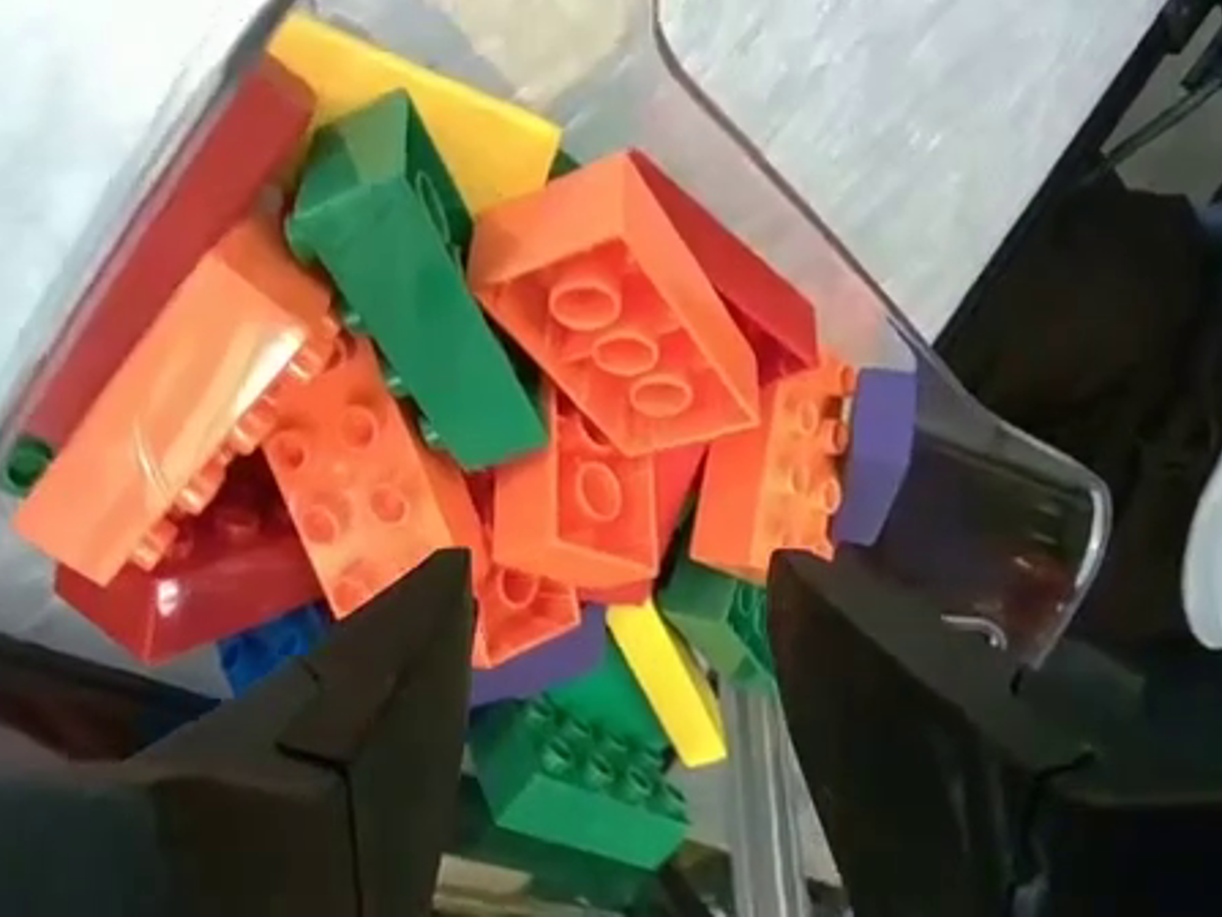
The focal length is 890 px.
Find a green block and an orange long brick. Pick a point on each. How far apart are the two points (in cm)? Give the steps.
Green block: pixel (380, 222), depth ≈ 14.3 cm
Orange long brick: pixel (241, 334), depth ≈ 13.7 cm
Gap in the image plane ≈ 2.8 cm
Depth gap = 14.3 − 13.7 = 0.6 cm
Distance = √(gap in the image plane² + depth gap²) = √(2.8² + 0.6²) = 2.9 cm
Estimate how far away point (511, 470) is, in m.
0.19
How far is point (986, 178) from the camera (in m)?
0.33
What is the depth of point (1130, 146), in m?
0.36
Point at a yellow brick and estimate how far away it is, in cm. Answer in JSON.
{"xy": [495, 140], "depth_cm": 17.3}
